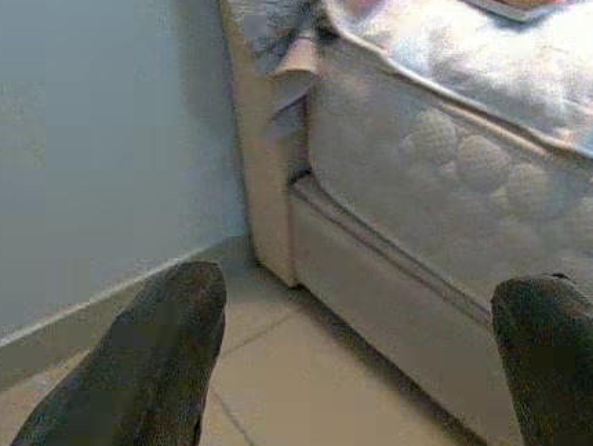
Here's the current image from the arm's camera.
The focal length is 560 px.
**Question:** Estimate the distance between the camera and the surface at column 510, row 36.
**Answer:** Approx. 23.4 inches.

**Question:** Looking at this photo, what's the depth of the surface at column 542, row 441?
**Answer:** Approx. 3.2 inches.

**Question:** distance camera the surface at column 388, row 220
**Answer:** Approx. 30.3 inches.

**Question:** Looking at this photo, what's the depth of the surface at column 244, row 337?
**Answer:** Approx. 40.2 inches.

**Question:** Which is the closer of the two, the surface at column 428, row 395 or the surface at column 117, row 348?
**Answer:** The surface at column 117, row 348.

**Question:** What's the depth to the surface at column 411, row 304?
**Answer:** Approx. 31.2 inches.

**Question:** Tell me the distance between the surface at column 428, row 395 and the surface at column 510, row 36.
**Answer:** Approx. 21.6 inches.

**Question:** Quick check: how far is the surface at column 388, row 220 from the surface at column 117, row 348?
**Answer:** Approx. 28.2 inches.

